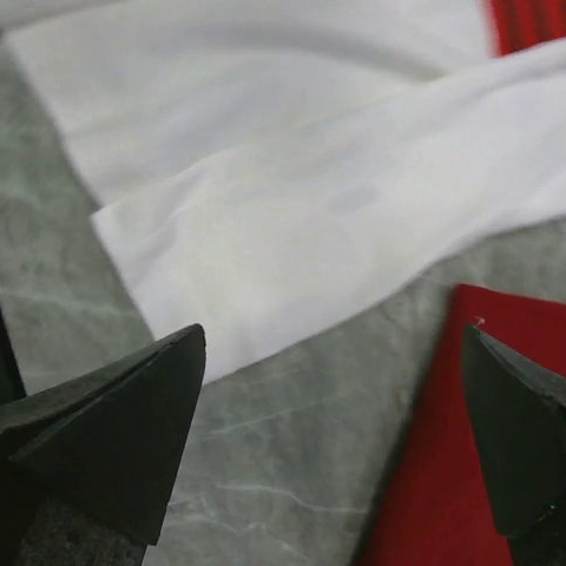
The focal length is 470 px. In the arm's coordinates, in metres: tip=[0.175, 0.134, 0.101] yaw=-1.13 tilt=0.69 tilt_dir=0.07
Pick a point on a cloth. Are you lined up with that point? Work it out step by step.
Cloth: pixel (433, 521)
Going straight down, the gripper lands at: (283, 273)
Offset right in the picture ~ 0.083 m
Offset up in the picture ~ -0.156 m
Picture right, in the arm's axes = (cos(yaw), sin(yaw)) = (cos(-1.13), sin(-1.13)) = (0.427, -0.904)
Picture up, in the arm's axes = (-sin(yaw), cos(yaw)) = (0.904, 0.427)
Move = offset right * picture right + offset up * picture up = 0.083 * (0.427, -0.904) + (-0.156) * (0.904, 0.427) = (-0.106, -0.142) m
Target = tip + move = (0.175, 0.134) + (-0.106, -0.142) = (0.069, -0.008) m
Distance to move = sqrt((-0.106)**2 + (-0.142)**2) = 0.177 m
Lined up (within 0.02 m)? 0.177 >= 0.02, so no
